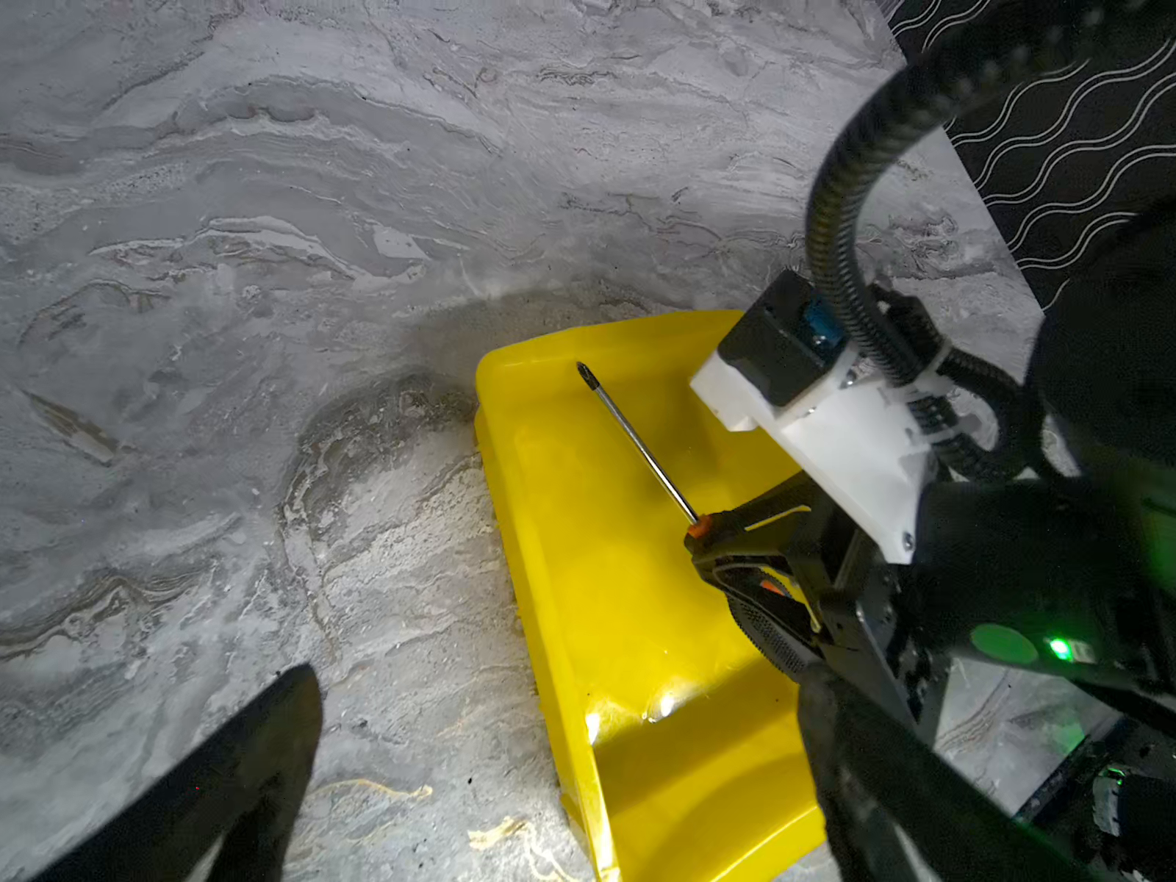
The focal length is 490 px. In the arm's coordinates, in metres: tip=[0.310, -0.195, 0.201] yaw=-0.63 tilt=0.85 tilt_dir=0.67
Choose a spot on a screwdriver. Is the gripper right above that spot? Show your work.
Screwdriver: pixel (583, 369)
Going straight down, the gripper lands at: (455, 640)
Error right in the image ≈ 0.052 m
Error up in the image ≈ 0.129 m
Image right, in the arm's axes = (cos(yaw), sin(yaw)) = (cos(-0.63), sin(-0.63)) = (0.808, -0.589)
Image up, in the arm's axes = (-sin(yaw), cos(yaw)) = (0.589, 0.808)
Move = error right × image right + error up × image up = 0.052 × (0.808, -0.589) + 0.129 × (0.589, 0.808) = (0.118, 0.074) m
Target = tip + move = (0.310, -0.195) + (0.118, 0.074) = (0.428, -0.121) m
Length of the move = √(0.118² + 0.074²) = 0.139 m
Lined up (within 0.02 m)? 0.139 ≥ 0.02, so no
